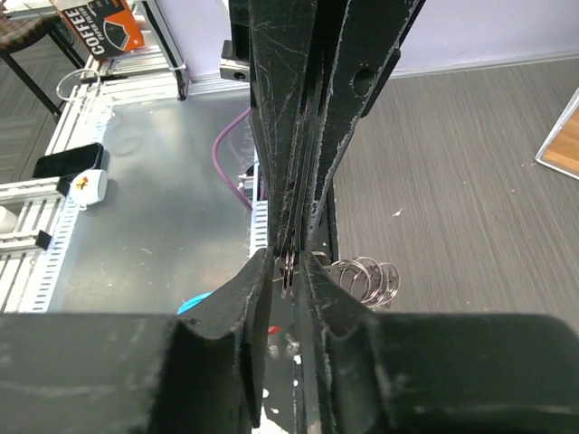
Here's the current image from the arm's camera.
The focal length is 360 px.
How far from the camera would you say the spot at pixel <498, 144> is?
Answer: 606 millimeters
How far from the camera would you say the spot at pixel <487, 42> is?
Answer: 738 millimeters
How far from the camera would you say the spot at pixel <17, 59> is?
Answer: 2369 millimeters
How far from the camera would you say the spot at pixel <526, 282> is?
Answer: 489 millimeters
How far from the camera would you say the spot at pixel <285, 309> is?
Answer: 515 millimeters
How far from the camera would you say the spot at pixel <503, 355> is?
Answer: 32 millimeters
